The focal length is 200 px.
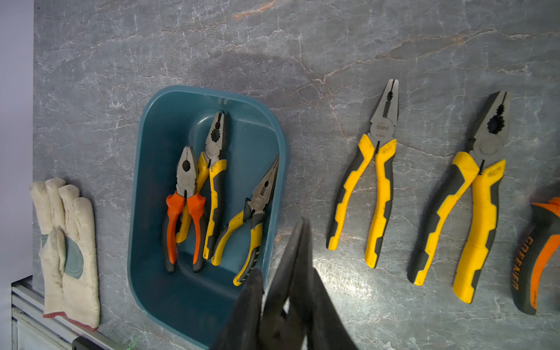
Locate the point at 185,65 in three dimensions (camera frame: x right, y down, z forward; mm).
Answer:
(-129, -131, 264)

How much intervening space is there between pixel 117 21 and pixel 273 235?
0.372 metres

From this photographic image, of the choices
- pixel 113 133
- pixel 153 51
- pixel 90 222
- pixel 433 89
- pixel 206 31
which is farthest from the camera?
pixel 90 222

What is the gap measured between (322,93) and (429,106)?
0.344 feet

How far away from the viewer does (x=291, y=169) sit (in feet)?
0.766

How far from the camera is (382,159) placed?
0.189 m

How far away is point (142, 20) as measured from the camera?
0.279m

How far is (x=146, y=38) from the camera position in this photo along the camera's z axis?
0.279m

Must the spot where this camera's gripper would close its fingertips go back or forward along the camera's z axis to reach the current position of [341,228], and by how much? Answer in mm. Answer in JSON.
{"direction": "forward", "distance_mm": 112}

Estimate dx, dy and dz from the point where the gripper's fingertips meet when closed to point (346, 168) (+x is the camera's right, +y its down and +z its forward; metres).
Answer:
(0.071, -0.052, 0.121)

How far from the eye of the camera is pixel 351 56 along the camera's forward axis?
0.679 ft

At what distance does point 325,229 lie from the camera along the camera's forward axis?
227 mm

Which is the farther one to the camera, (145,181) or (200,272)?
(200,272)

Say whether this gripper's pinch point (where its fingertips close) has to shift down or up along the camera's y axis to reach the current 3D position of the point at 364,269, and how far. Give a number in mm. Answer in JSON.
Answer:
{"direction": "down", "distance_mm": 52}

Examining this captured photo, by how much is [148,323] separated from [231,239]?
0.220 meters

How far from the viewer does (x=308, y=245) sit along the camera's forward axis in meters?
0.083

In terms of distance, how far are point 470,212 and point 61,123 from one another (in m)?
0.599

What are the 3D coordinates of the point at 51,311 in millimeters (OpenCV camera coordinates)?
(-437, 252, 374)

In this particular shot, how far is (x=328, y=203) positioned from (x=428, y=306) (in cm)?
14.0

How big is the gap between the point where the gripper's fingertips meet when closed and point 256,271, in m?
0.015

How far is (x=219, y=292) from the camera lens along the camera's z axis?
269 millimetres

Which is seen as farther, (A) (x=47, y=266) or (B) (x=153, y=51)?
(A) (x=47, y=266)

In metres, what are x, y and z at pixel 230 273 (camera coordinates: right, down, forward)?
(-0.069, 0.131, 0.267)

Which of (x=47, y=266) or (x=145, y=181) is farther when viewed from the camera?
(x=47, y=266)

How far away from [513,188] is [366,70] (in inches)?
6.65

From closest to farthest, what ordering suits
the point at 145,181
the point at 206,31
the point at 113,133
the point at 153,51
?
1. the point at 145,181
2. the point at 206,31
3. the point at 153,51
4. the point at 113,133

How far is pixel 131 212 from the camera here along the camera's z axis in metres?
0.219
